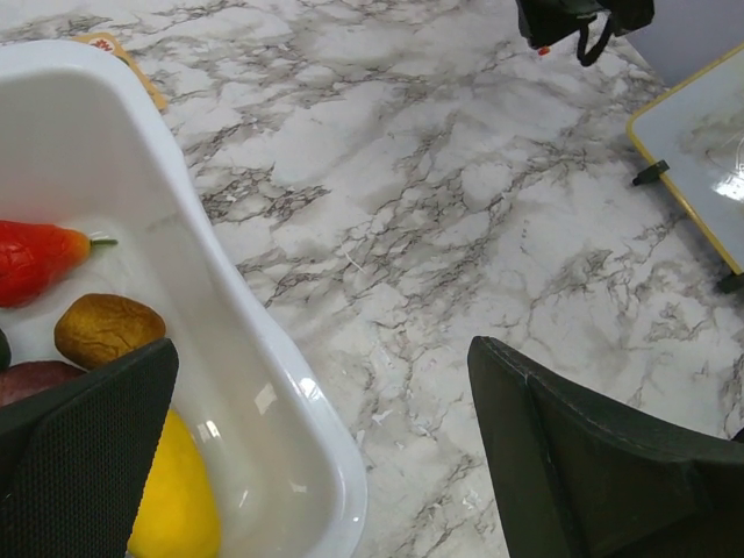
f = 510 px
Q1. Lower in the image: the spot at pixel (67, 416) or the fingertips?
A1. the spot at pixel (67, 416)

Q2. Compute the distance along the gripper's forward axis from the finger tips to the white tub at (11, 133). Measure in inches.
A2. ~6.8 in

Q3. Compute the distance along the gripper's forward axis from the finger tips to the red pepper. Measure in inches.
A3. ~5.4 in

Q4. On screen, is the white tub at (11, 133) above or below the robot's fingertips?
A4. above

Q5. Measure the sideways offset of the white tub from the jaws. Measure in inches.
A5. left: 7.3 in

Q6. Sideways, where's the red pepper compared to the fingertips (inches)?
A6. left: 7.9 in

